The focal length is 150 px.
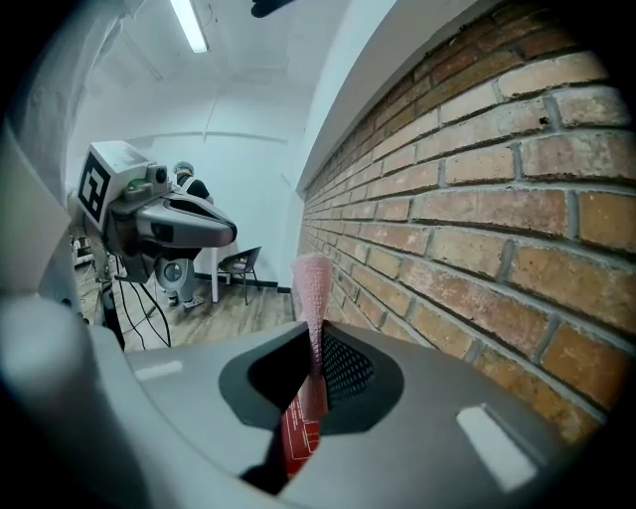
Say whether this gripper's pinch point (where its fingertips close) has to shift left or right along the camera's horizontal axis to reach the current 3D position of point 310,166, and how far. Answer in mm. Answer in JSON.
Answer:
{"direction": "left", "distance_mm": 50}

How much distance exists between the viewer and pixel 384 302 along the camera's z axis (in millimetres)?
294

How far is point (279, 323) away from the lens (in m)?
1.425

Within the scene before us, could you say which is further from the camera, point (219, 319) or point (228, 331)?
point (219, 319)

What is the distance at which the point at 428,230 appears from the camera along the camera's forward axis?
21.2 centimetres

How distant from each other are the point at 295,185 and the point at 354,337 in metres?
1.832

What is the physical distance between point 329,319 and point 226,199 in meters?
2.059

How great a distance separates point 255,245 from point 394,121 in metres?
2.048

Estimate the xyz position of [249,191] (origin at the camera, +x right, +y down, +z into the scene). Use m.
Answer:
(-0.935, -0.786, 1.867)

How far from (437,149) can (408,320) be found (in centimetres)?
30.2

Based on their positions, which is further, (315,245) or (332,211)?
(315,245)

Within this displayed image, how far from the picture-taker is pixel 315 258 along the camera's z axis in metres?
0.110

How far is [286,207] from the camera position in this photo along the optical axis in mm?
1987

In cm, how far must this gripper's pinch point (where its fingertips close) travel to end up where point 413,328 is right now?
21.1

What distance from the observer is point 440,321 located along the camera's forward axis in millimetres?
166

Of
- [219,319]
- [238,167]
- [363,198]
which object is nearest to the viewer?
[363,198]

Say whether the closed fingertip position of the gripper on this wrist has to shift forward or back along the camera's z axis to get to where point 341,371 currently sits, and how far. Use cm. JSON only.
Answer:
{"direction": "back", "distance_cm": 3.4}

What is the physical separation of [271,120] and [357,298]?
8.212ft

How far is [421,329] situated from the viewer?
0.193m

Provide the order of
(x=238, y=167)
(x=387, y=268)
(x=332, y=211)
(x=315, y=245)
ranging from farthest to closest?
(x=238, y=167)
(x=315, y=245)
(x=332, y=211)
(x=387, y=268)

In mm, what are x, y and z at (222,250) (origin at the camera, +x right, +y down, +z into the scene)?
(-1361, 17, 1903)

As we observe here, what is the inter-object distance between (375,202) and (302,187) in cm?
149.2

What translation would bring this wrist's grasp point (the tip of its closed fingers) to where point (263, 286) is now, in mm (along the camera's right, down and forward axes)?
(-820, 522, 2047)

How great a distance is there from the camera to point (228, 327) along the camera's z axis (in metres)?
1.179

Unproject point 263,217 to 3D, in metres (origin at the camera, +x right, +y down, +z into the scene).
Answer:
(-0.750, -0.435, 1.963)

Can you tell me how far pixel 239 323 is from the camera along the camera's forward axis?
128.0 cm
